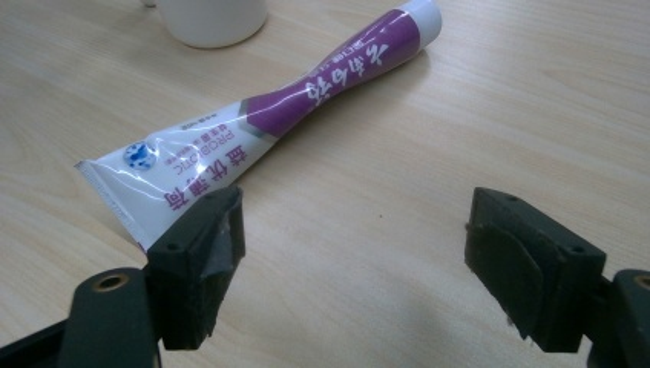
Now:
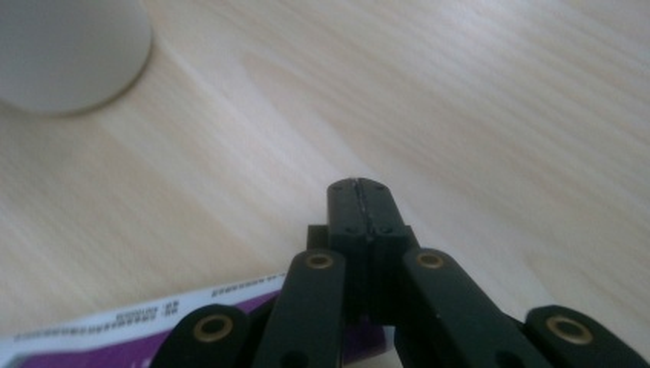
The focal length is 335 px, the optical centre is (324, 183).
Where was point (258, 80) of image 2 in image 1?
[341, 20]
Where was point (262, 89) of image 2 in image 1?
[345, 23]
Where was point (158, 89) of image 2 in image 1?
[279, 32]
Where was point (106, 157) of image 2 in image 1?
[256, 65]
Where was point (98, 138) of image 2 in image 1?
[248, 57]
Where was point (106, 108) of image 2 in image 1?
[249, 44]
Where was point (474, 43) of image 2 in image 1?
out of view
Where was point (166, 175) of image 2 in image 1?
[298, 67]
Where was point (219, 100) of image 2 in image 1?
[320, 31]
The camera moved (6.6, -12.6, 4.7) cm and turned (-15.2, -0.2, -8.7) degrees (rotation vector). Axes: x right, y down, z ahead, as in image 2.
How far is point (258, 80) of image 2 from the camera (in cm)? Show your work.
Same point in image 1: (341, 20)
Lens distortion: small
Corrected for the turn = (341, 20) rotated by (15.2, 0.2, 8.7) degrees = (382, -104)
Parallax in y = -104 - 80 = -184 px
Pixels from centre = -104 - 183 = -287 px
Depth = (focal length · move down - pixels from centre · move ahead) / parallax = (335 · (-12.6) - (-287) · 4.7) / (-184) = (-4221 - (-1348.9)) / (-184) = -2872.1 / (-184) = 15.6 cm
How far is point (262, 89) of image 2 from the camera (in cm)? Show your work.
Same point in image 1: (345, 23)
Lens distortion: small
Corrected for the turn = (345, 23) rotated by (15.2, 0.2, 8.7) degrees = (386, -99)
Parallax in y = -99 - 89 = -188 px
Pixels from centre = -99 - 183 = -282 px
Depth = (focal length · move down - pixels from centre · move ahead) / parallax = (335 · (-12.6) - (-282) · 4.7) / (-188) = (-4221 - (-1325.4)) / (-188) = -2895.6 / (-188) = 15.4 cm
